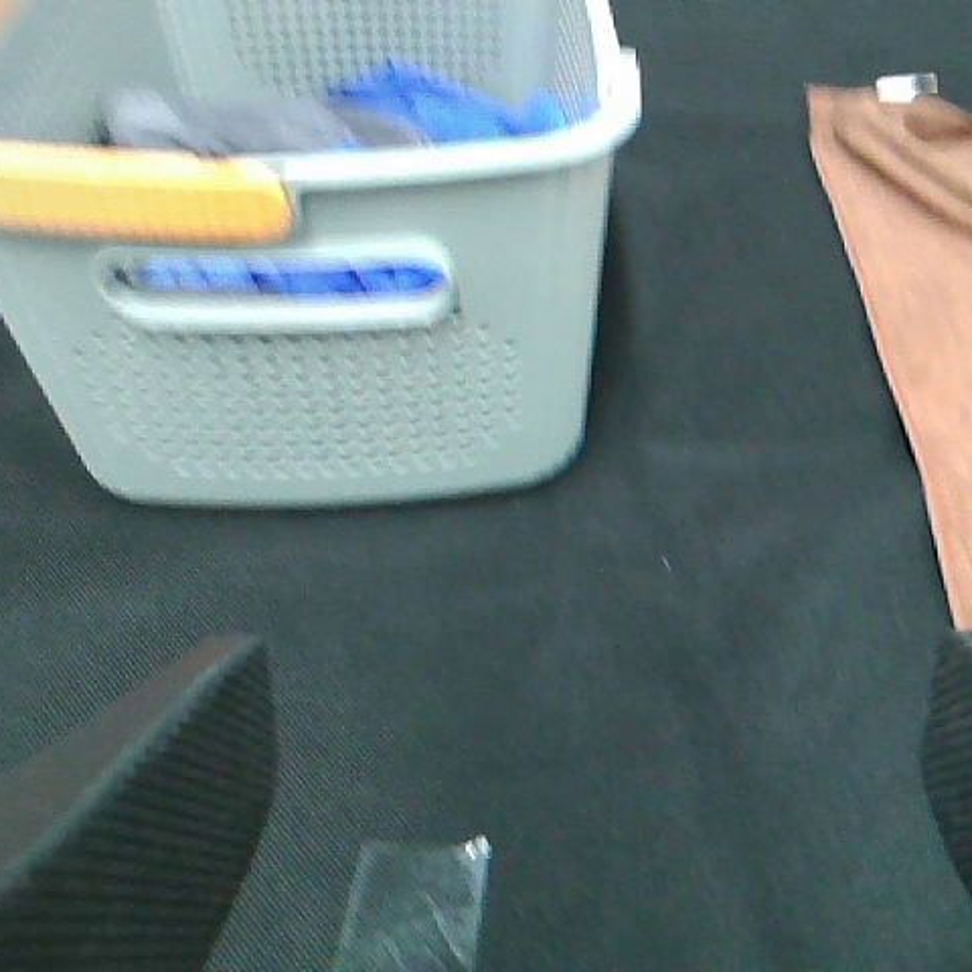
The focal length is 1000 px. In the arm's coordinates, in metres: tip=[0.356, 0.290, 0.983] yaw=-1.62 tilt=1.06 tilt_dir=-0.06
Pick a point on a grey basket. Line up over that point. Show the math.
Grey basket: at (341, 387)
Going straight down, the gripper lands: below the picture
Error right in the picture: about -0.097 m
Error up in the picture: about 0.224 m
Picture right, in the arm's axes = (cos(yaw), sin(yaw)) = (cos(-1.62), sin(-1.62)) = (-0.049, -0.999)
Picture up, in the arm's axes = (-sin(yaw), cos(yaw)) = (0.999, -0.049)
Move = error right * picture right + error up * picture up = -0.097 * (-0.049, -0.999) + 0.224 * (0.999, -0.049) = (0.229, 0.086) m
Target = tip + move = (0.356, 0.290) + (0.229, 0.086) = (0.585, 0.376) m
Length of the move = sqrt(0.229^2 + 0.086^2) = 0.245 m
Lined up before the move (within 0.02 m)? 0.245 >= 0.02, so no
